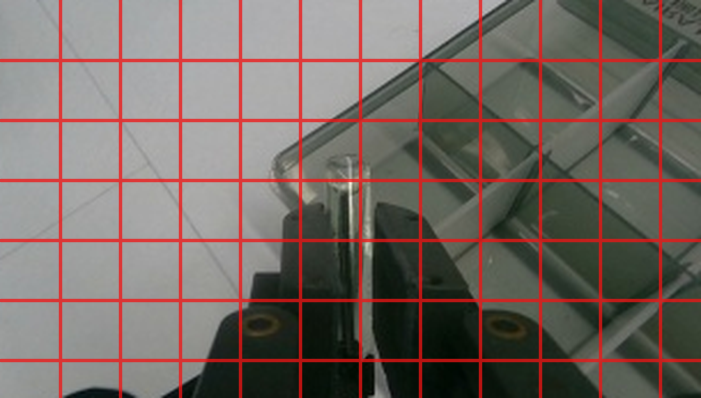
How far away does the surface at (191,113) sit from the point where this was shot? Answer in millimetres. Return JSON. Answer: {"result_mm": 216}
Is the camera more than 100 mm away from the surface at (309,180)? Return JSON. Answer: {"result": true}
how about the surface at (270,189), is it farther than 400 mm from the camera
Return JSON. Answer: {"result": false}
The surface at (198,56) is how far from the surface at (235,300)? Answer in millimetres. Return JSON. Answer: {"result_mm": 122}
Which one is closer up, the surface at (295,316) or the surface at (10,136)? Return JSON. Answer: {"result": "surface at (295,316)"}
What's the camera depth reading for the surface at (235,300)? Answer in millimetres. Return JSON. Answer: {"result_mm": 175}
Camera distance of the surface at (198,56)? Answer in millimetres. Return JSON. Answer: {"result_mm": 232}
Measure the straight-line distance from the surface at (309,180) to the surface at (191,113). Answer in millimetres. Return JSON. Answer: {"result_mm": 85}
